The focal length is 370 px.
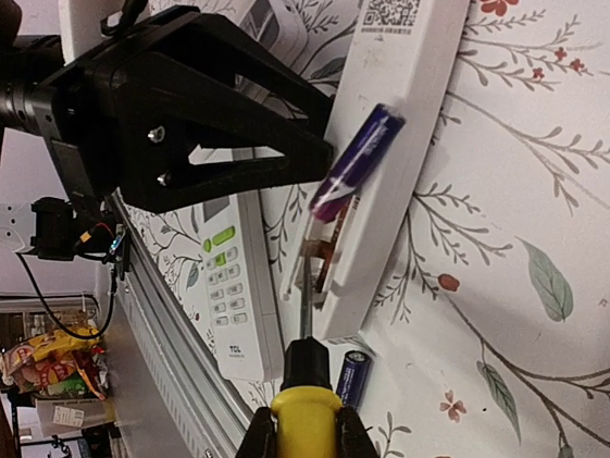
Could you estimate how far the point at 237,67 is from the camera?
143mm

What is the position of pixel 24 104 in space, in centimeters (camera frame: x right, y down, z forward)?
(-13.3, -5.9, 13.4)

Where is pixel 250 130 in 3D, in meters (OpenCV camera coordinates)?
(-0.018, -0.033, 0.122)

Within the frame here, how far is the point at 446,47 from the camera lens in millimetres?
105

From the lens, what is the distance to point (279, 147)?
0.127m

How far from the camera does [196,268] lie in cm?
28.0

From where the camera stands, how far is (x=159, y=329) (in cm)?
36.5

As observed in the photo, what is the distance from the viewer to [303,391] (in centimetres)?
8.5

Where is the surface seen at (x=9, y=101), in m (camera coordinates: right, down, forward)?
(-0.147, -0.064, 0.137)

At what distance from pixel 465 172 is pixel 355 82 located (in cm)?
4.9

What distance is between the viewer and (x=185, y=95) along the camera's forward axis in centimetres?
11.2

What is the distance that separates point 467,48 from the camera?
0.110 metres

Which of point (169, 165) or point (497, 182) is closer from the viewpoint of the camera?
point (497, 182)

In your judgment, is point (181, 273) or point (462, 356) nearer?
point (462, 356)

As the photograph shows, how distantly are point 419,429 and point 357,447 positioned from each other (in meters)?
0.072

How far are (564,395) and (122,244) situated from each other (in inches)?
19.73

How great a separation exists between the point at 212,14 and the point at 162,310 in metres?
0.300

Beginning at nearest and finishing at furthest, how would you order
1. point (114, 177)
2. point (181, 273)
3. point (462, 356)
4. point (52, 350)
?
point (462, 356) < point (114, 177) < point (181, 273) < point (52, 350)

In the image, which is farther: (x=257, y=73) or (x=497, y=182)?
(x=257, y=73)

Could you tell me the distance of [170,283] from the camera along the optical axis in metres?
0.331

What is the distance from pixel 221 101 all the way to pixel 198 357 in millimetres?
226

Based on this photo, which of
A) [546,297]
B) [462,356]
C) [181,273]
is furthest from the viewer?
[181,273]

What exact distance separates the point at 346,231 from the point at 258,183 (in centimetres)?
3.9
